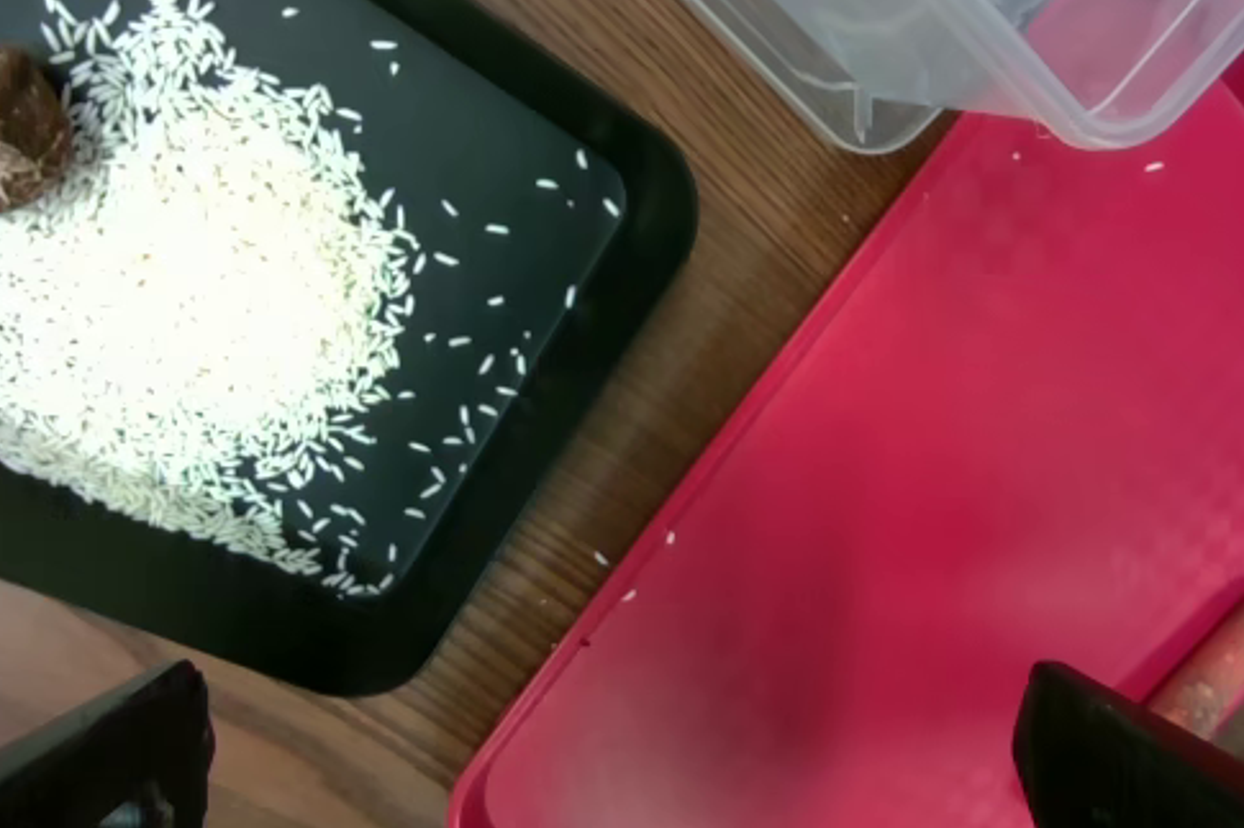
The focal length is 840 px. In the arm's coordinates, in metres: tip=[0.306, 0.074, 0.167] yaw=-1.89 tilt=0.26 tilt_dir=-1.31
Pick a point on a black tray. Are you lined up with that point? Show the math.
Black tray: pixel (483, 116)
Spot straight below the gripper: (495, 345)
Offset right in the picture ~ 0.000 m
Offset up in the picture ~ 0.068 m
Picture right, in the arm's axes = (cos(yaw), sin(yaw)) = (cos(-1.89), sin(-1.89)) = (-0.314, -0.949)
Picture up, in the arm's axes = (-sin(yaw), cos(yaw)) = (0.949, -0.314)
Move = offset right * picture right + offset up * picture up = 0.000 * (-0.314, -0.949) + 0.068 * (0.949, -0.314) = (0.065, -0.021) m
Target = tip + move = (0.306, 0.074) + (0.065, -0.021) = (0.371, 0.053) m
Distance to move = sqrt(0.065**2 + (-0.021)**2) = 0.068 m
Lined up (within 0.02 m)? 0.068 >= 0.02, so no
